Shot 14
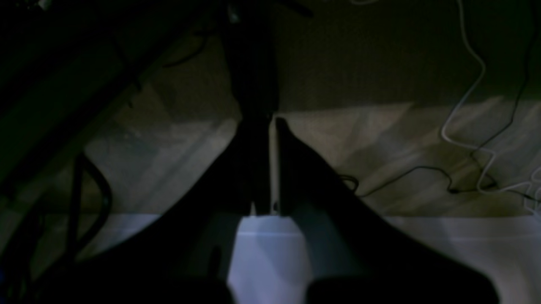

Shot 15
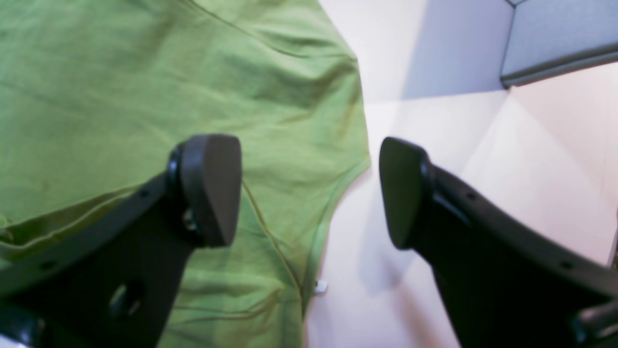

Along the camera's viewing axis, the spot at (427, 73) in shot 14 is 0.589 m out.
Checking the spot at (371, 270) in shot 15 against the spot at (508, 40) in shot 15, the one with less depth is the spot at (371, 270) in shot 15.
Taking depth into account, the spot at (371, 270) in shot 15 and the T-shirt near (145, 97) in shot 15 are 0.234 m apart.
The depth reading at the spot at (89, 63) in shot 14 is 0.146 m.
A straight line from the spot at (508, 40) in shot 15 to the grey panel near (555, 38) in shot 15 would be 0.058 m long.
